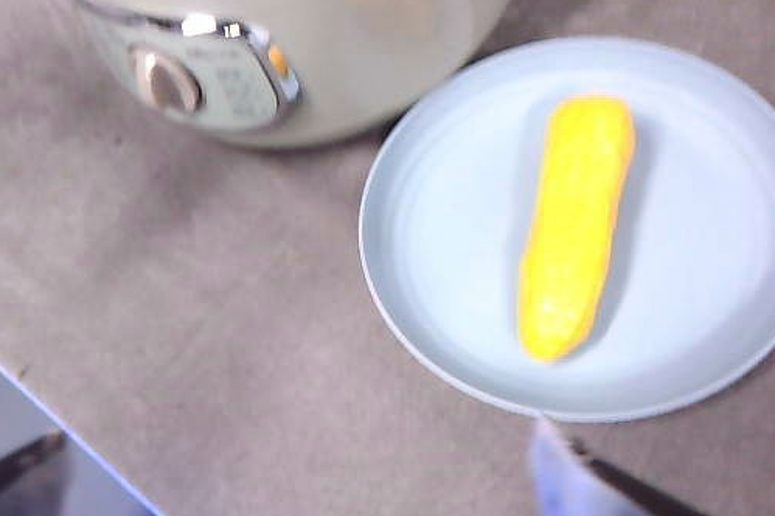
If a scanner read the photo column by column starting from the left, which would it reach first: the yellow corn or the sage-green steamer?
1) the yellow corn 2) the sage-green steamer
2) the sage-green steamer
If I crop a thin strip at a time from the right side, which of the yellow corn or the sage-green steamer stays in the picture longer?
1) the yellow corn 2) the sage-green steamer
2) the sage-green steamer
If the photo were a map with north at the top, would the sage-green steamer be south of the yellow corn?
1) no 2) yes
1) no
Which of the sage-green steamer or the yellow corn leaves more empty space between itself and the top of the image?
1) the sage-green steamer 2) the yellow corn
2) the yellow corn
